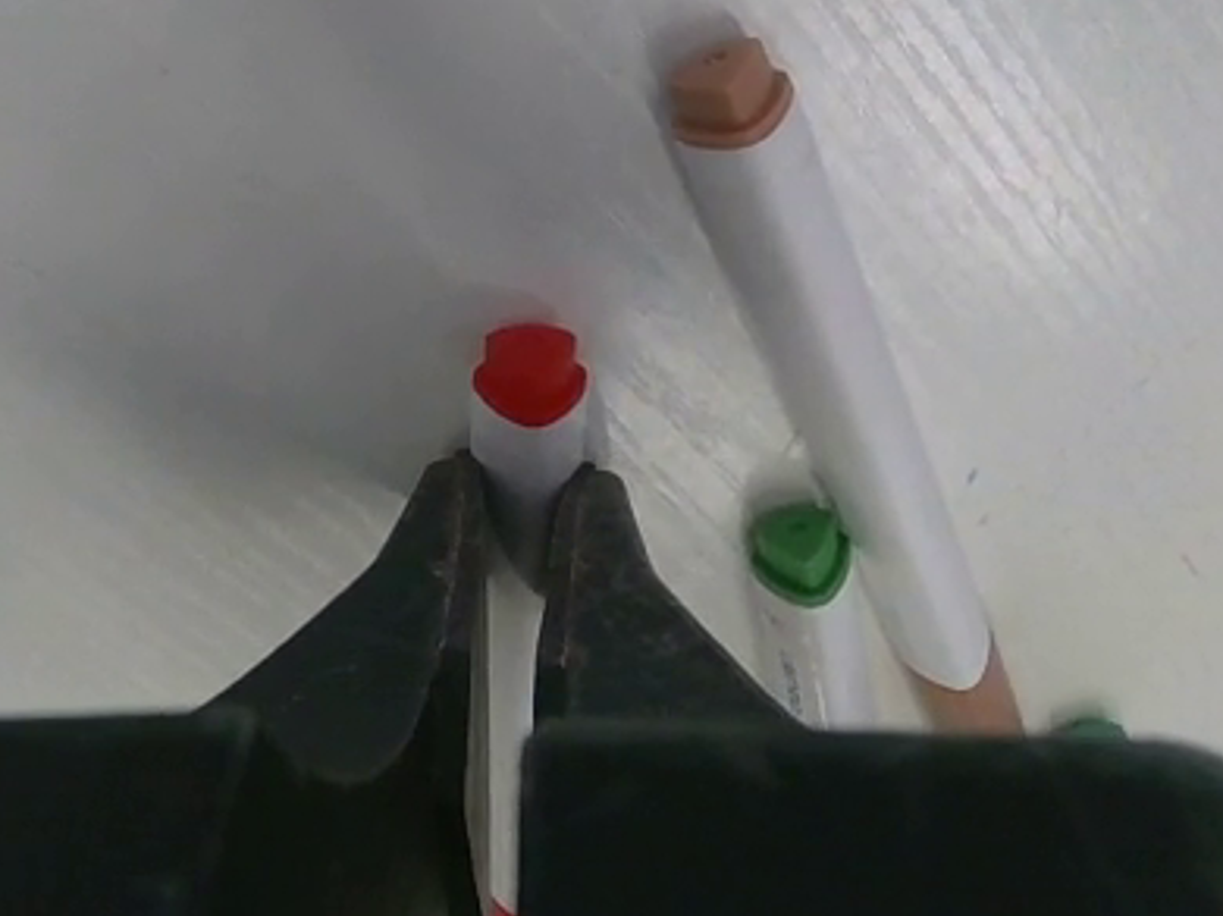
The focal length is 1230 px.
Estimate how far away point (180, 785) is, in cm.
3.9
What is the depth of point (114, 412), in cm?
13.7
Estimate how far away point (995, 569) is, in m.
0.17
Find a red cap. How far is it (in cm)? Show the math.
Pixel: (531, 381)
Opposite edges: (480, 361), (584, 387)
Size in pixels = √((584 − 480)² + (387 − 361)²) = 107 px
Actual size ≈ 1.2 cm
Distance = focal length × actual size / size in pixels = 1230 × 1.2 / 107 = 13.8 cm
